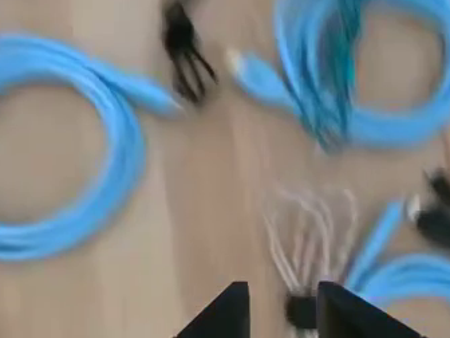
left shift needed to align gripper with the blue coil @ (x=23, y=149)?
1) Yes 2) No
1
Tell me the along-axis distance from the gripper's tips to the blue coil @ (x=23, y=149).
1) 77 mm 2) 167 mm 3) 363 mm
2
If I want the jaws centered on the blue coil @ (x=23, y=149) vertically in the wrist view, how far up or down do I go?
Up 6 mm
